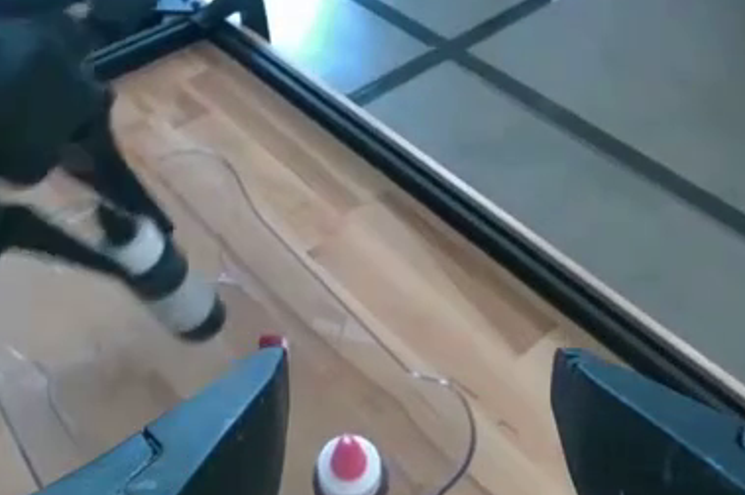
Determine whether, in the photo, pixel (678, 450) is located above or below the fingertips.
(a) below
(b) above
a
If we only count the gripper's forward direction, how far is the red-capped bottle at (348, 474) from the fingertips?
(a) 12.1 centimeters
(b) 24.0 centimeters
a
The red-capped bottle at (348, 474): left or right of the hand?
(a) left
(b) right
a
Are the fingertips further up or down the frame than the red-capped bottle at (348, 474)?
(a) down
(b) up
b
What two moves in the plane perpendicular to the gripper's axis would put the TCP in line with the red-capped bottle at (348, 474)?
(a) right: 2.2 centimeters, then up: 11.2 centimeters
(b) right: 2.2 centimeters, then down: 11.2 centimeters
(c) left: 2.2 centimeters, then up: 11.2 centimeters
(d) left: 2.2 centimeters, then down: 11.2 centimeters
d
